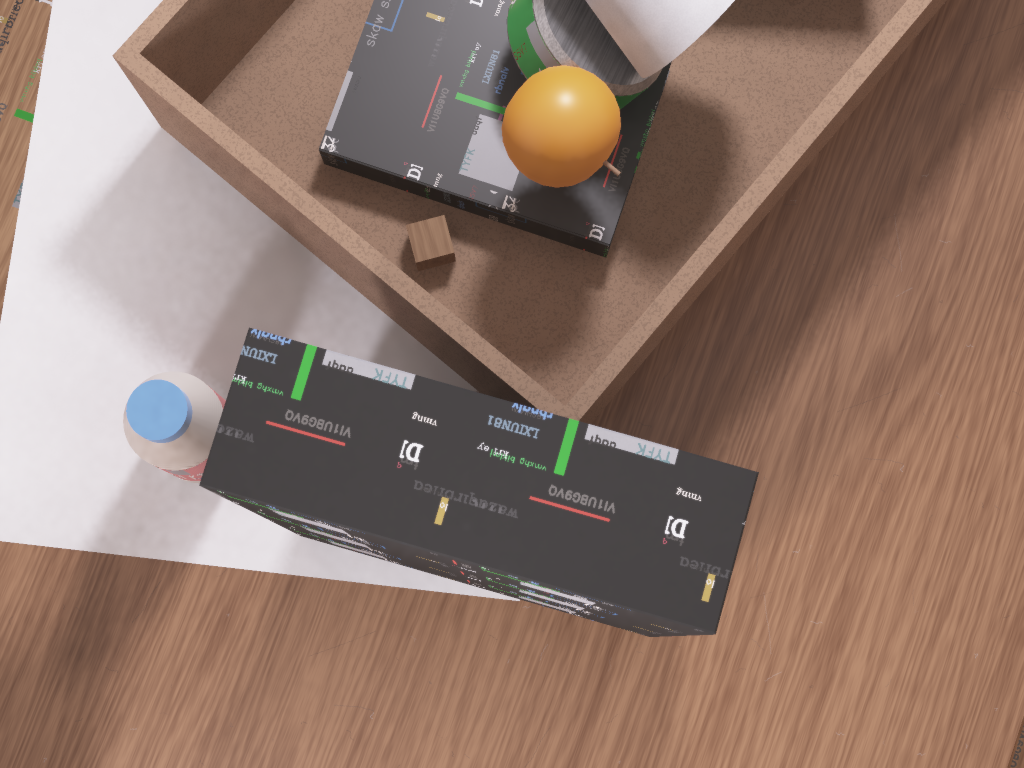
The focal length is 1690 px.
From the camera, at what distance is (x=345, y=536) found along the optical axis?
72.9 cm

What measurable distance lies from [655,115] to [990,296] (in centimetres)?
21.7

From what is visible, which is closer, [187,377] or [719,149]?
[187,377]

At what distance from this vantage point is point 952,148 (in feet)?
3.19

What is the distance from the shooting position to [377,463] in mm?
634

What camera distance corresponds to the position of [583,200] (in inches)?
36.74

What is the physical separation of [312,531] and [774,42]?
407 mm

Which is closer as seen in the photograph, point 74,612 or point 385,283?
point 385,283

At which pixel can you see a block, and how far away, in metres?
[431, 243], 0.937 metres

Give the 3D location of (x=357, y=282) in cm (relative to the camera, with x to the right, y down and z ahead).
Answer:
(-8.5, -5.6, 92.4)

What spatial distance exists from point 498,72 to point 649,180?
0.11 metres

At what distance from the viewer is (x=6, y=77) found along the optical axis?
1.68 meters

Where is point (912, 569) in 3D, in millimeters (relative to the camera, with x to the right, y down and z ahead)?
(222, 103, 934)

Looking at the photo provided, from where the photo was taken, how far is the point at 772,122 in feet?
3.18

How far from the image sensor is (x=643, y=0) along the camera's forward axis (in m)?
0.84

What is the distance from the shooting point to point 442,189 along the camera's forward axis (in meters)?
0.94

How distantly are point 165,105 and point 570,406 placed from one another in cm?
26.2

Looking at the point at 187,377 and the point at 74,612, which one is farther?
the point at 74,612

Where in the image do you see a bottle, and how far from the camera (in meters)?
[173, 423], 0.825 meters
